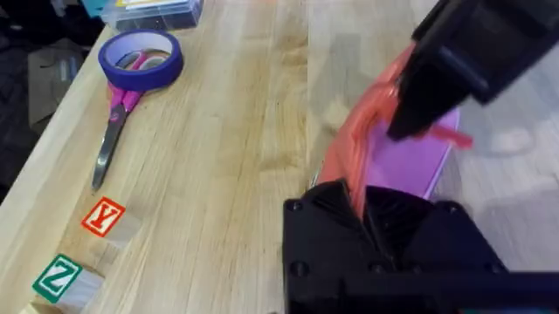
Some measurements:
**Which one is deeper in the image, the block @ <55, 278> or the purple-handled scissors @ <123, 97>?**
purple-handled scissors

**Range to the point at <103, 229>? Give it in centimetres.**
27

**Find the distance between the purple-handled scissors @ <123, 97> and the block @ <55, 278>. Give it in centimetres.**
22

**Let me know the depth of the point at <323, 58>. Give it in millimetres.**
391

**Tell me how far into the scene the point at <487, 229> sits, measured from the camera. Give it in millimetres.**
255

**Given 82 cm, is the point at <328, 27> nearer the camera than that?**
Yes.

